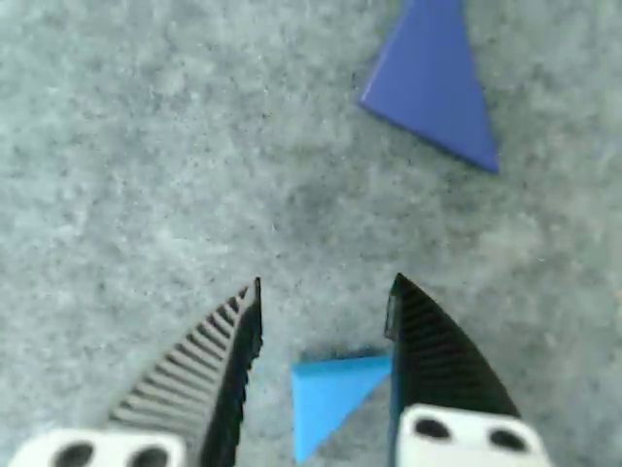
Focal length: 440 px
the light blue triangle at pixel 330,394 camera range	14.5 centimeters
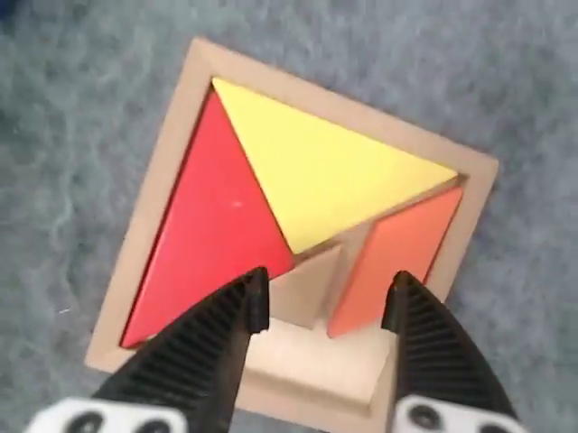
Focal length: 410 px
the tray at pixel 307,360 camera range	16.3 centimeters
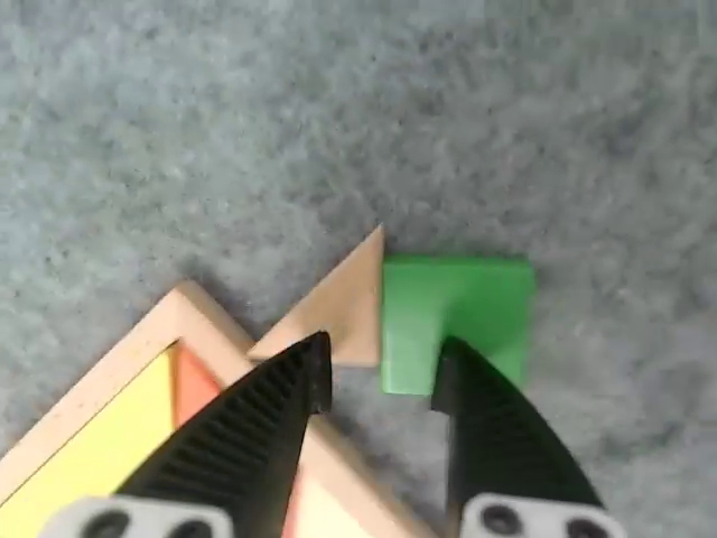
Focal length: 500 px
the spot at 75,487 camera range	14.5 centimeters
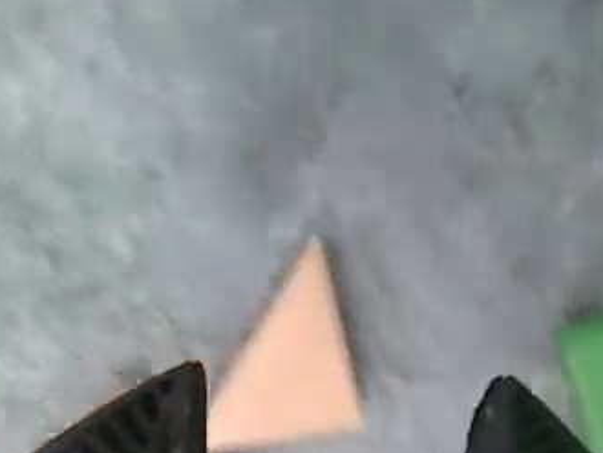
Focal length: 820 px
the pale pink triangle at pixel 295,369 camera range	15.2 centimeters
